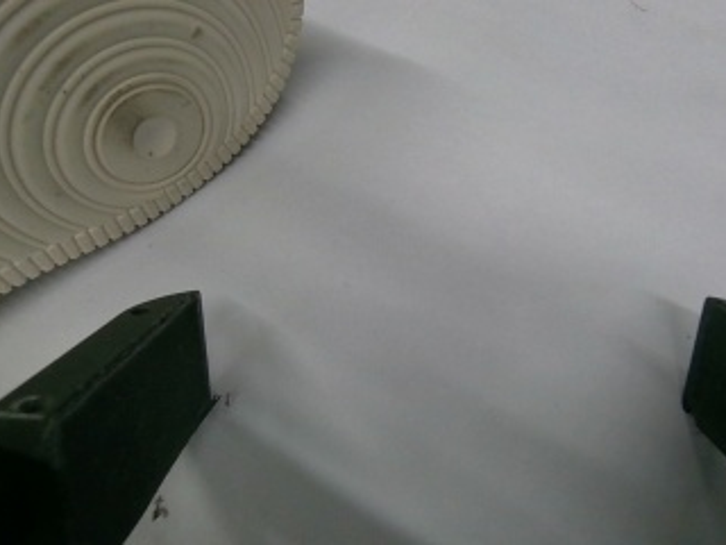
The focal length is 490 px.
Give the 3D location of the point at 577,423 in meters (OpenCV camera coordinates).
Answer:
(0.043, 0.030, 0.095)

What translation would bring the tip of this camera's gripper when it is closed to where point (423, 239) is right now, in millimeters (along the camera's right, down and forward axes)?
(-2, -14, 5)

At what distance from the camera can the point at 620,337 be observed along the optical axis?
102 millimetres

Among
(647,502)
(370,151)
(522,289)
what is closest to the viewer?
(647,502)

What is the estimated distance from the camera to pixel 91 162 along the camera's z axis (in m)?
0.10

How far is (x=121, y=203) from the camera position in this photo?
116mm

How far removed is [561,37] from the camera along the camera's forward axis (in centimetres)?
14.1

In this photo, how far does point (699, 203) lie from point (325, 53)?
0.11 meters

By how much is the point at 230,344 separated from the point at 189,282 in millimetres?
21

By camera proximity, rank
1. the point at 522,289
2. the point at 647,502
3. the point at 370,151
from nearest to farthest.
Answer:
the point at 647,502
the point at 522,289
the point at 370,151

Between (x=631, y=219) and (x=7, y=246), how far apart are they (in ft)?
0.45

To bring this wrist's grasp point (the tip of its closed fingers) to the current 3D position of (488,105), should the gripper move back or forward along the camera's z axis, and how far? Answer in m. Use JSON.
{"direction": "forward", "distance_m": 0.020}

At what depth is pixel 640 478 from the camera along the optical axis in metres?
0.09

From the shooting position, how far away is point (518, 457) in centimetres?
9.3

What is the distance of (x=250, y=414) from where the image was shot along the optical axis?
0.10m

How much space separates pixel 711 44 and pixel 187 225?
0.15 meters

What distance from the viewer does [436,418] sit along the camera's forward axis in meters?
0.10

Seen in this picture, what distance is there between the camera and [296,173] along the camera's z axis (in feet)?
0.42

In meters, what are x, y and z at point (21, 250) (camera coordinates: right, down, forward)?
(-0.072, -0.005, 0.109)

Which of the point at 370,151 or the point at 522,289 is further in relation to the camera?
the point at 370,151

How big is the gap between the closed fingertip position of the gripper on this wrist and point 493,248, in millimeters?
19

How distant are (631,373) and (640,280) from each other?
0.074 feet

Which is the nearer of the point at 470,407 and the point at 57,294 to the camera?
the point at 470,407

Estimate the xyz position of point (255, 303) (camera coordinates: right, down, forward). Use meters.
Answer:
(-0.024, 0.007, 0.114)

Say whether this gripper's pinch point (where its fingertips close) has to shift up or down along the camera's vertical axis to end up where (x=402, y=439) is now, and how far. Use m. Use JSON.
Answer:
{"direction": "down", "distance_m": 0.027}

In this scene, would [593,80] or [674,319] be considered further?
[593,80]

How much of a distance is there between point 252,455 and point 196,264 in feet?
0.15
